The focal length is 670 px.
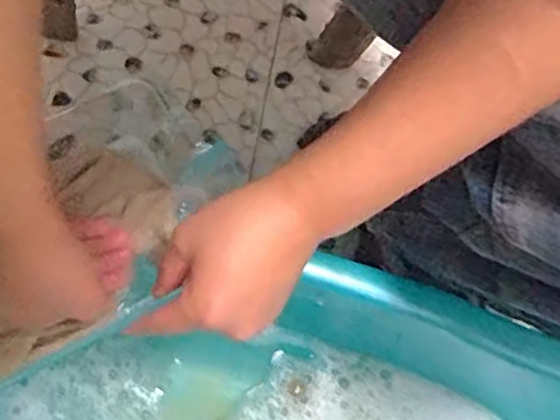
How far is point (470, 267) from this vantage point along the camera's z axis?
1.545ft

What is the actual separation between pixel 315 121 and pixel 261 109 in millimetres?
60

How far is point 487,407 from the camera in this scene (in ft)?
2.091

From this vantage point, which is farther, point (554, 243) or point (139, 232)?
point (139, 232)

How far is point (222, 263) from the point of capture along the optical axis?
13.65 inches

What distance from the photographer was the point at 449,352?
621mm

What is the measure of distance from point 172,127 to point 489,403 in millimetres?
377

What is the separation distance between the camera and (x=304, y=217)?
342 mm

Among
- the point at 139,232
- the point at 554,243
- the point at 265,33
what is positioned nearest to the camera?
the point at 554,243

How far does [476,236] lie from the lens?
40.8cm

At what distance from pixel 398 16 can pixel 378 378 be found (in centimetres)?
36.2

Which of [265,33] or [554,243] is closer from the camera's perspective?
[554,243]

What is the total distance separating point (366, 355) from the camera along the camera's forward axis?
623 millimetres

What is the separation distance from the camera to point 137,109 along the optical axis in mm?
685

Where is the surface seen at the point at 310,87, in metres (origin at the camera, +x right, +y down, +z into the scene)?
(0.030, -0.135, 0.732)

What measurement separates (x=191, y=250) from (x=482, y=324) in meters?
0.230

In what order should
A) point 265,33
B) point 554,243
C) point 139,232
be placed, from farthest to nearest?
point 265,33 > point 139,232 > point 554,243

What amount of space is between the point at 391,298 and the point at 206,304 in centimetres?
18.2

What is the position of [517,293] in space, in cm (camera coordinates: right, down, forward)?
(13.5, 4.6, 44.0)

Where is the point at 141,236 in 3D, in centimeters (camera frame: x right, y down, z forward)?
(-9.5, 1.7, 44.3)

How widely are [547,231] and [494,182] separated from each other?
3.5 cm

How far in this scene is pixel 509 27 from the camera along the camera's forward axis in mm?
279
